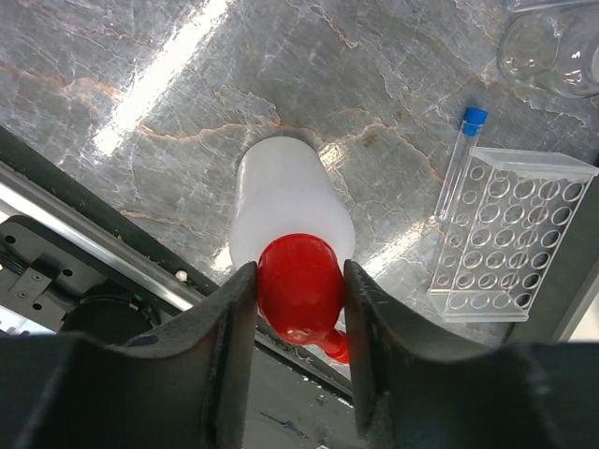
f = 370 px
So how far away from us is the point at 534,209 in this picture?
25.4 centimetres

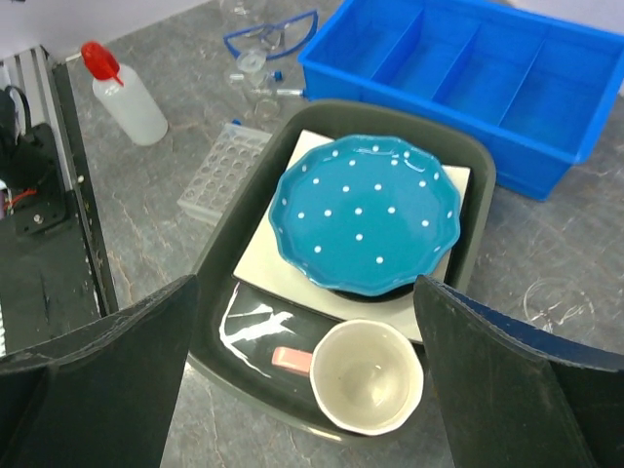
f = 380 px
So how far away from us is the point at 549,325 in this picture?
38.5 centimetres

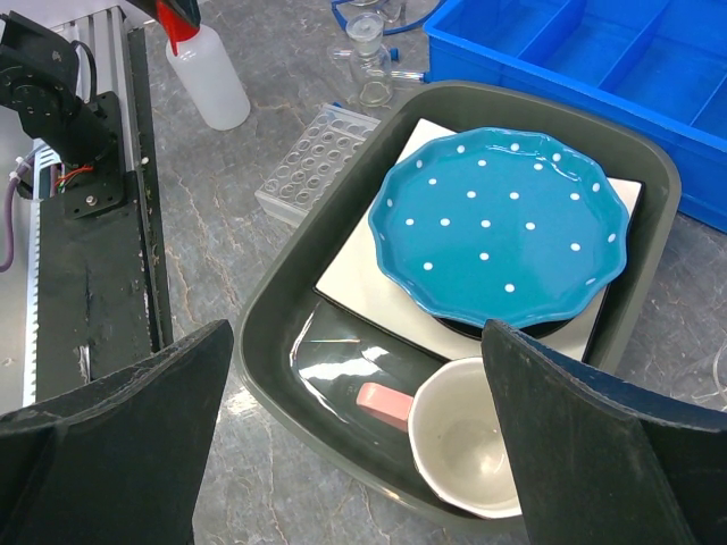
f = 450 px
So how far away from us is the point at 335,206 in this picture?
39.3 centimetres

